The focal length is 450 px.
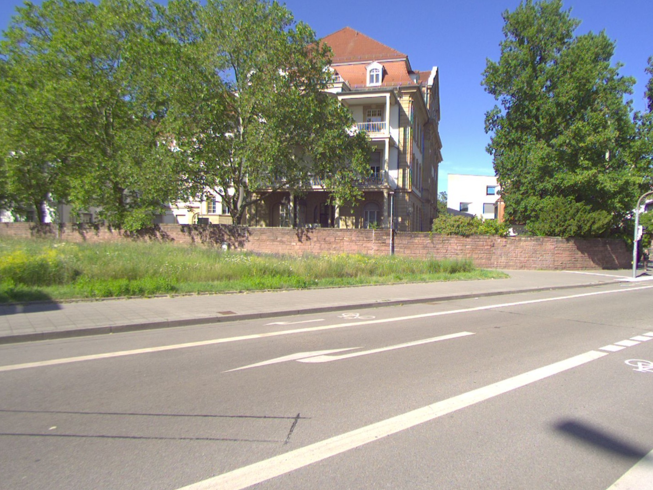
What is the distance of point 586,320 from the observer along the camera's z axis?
9.72 metres

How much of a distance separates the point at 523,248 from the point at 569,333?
23974 millimetres

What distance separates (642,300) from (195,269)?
14297mm

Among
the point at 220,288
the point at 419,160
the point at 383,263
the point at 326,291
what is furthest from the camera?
the point at 419,160

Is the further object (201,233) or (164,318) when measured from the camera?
(201,233)

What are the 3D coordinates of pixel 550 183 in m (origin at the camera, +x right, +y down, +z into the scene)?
(16.46, -4.35, 32.59)

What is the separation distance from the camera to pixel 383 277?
56.1 ft

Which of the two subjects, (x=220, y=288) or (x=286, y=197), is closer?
(x=220, y=288)

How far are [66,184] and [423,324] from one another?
36.5 m

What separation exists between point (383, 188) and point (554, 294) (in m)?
25.0

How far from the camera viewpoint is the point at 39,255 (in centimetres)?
1218

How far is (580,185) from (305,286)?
25423mm

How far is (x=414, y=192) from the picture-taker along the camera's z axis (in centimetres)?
4391

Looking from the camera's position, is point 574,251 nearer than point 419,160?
Yes

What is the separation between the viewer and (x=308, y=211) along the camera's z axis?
4482 cm

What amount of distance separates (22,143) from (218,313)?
3567 centimetres

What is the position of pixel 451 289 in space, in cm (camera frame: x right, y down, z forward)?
(430, 147, 1539)

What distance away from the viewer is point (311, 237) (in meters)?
31.1

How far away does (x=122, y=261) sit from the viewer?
42.7 ft

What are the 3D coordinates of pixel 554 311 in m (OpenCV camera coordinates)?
(5.82, 1.63, 11.29)

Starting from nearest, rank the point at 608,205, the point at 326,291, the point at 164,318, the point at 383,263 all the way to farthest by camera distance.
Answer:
the point at 164,318 < the point at 326,291 < the point at 383,263 < the point at 608,205

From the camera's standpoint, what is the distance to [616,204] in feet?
101

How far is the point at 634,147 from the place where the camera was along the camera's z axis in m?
33.6
